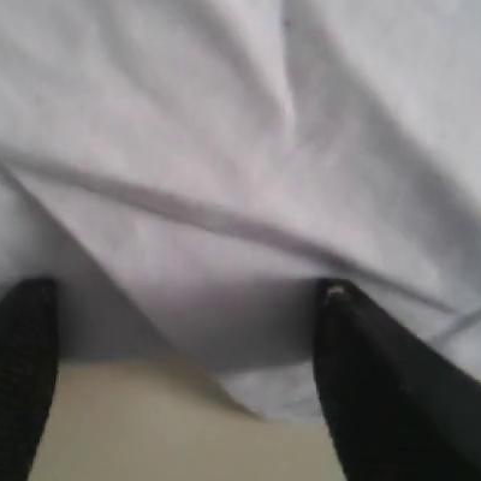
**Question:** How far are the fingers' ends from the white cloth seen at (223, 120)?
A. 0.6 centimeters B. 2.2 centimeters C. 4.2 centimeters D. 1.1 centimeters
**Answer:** C

